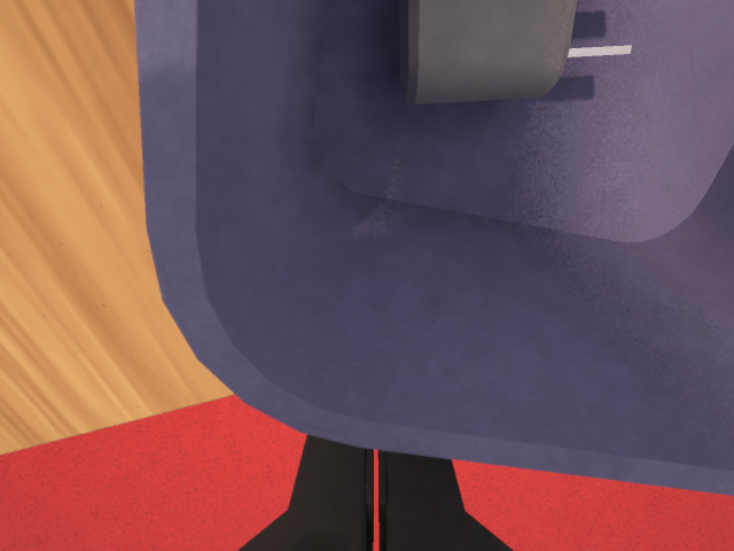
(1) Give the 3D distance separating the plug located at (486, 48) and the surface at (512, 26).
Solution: 0.5cm
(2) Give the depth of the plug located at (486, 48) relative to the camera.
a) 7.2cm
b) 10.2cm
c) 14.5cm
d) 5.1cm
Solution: a) 7.2cm
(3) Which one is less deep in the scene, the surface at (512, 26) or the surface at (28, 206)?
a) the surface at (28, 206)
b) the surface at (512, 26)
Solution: b) the surface at (512, 26)
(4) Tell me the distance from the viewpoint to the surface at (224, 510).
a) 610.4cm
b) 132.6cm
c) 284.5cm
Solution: b) 132.6cm
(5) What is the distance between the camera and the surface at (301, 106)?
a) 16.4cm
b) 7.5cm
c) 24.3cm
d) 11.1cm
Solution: b) 7.5cm
